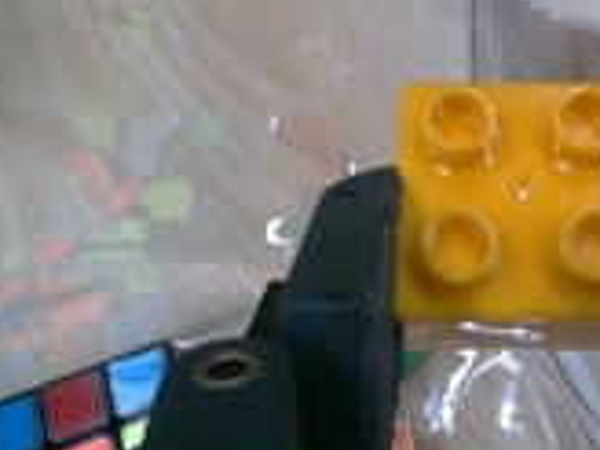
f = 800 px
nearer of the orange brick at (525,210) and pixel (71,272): The orange brick at (525,210).
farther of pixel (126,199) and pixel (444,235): Pixel (126,199).
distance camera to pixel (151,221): 0.314 metres.
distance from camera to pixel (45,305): 0.312 metres.
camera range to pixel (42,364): 0.305 metres.
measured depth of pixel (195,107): 0.325 metres.
